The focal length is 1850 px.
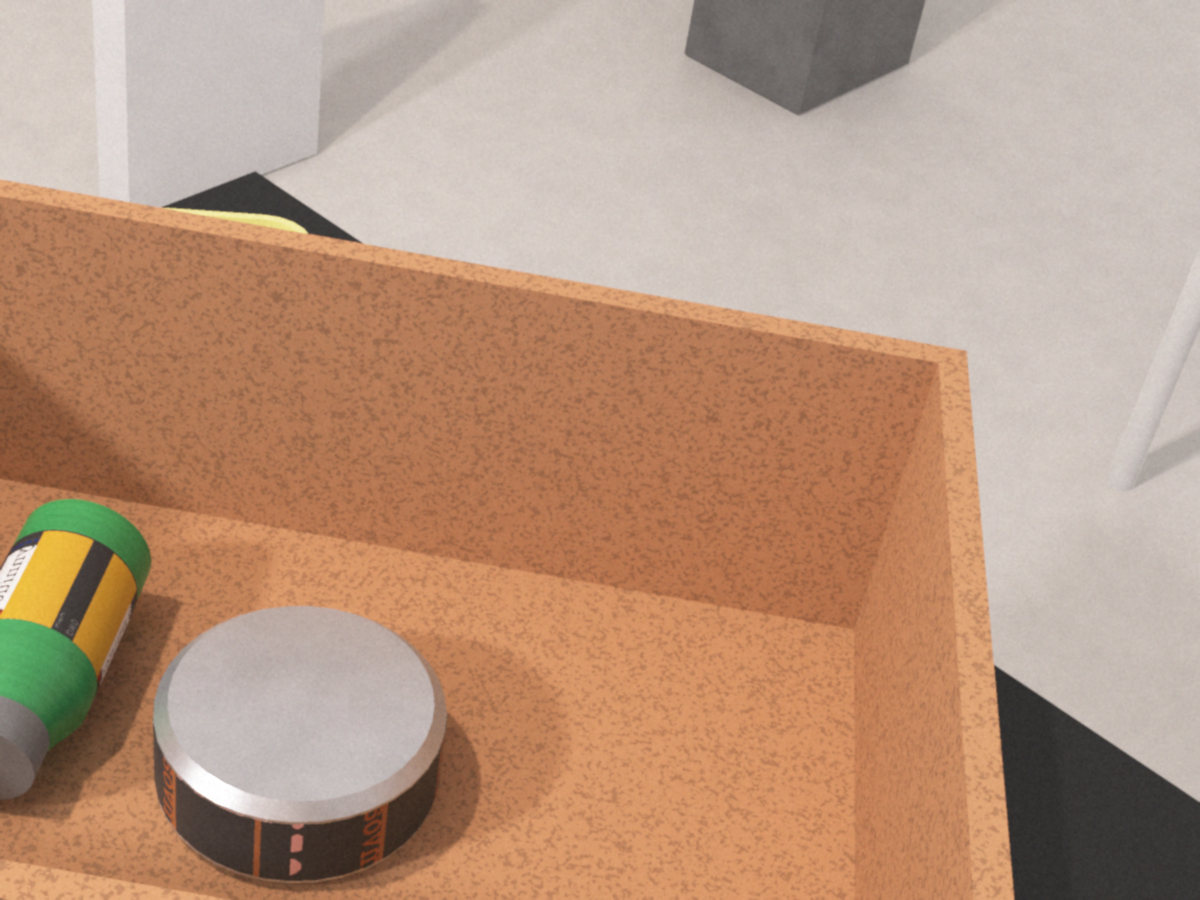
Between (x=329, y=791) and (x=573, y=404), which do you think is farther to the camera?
(x=573, y=404)

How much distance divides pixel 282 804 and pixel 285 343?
0.158 meters

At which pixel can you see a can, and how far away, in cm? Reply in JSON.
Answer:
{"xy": [298, 743], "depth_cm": 52.6}

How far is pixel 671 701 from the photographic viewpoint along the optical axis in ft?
1.995

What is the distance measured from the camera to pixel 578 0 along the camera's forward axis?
2.532 meters

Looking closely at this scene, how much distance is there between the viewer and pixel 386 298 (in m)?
0.581

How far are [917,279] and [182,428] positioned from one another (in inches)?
61.79

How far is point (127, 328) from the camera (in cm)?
59.9

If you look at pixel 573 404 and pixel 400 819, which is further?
pixel 573 404

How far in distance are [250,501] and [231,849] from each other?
0.502 ft

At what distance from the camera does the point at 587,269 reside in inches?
79.52

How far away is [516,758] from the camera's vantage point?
1.902 ft

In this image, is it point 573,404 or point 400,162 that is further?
point 400,162

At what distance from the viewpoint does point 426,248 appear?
2008 millimetres

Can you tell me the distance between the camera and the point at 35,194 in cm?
57.6

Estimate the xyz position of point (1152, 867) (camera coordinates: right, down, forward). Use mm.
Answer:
(175, 132, 585)

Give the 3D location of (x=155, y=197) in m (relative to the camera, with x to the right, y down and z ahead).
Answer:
(-0.472, -0.268, 1.963)

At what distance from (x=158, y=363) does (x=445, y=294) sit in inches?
4.05
